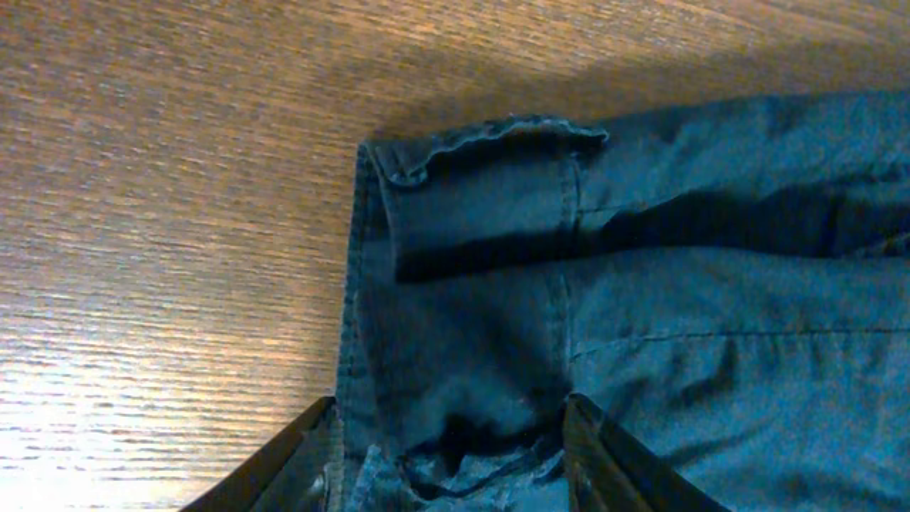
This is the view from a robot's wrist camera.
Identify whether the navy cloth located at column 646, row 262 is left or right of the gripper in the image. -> right
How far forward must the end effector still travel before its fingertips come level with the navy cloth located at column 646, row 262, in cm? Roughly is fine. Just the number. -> 3
